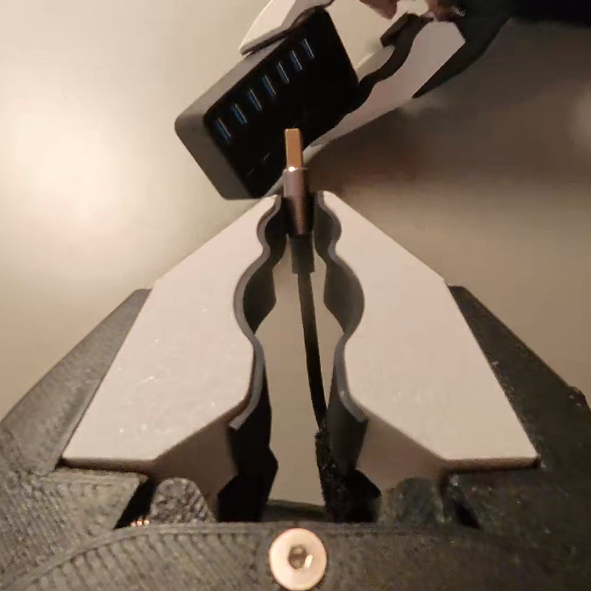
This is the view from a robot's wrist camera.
[INFO] the spot at pixel column 399, row 214 depth: 257 millimeters
[INFO] estimated depth of the spot at pixel column 2, row 154: 246 millimeters
[INFO] nearer to lens (the spot at pixel column 447, row 26 / the spot at pixel column 484, row 146): the spot at pixel column 447, row 26
[INFO] the spot at pixel column 2, row 154 to the spot at pixel column 19, row 19 dist: 127 millimeters
[INFO] the spot at pixel column 447, row 26 to the spot at pixel column 0, row 242 straight line: 253 millimeters
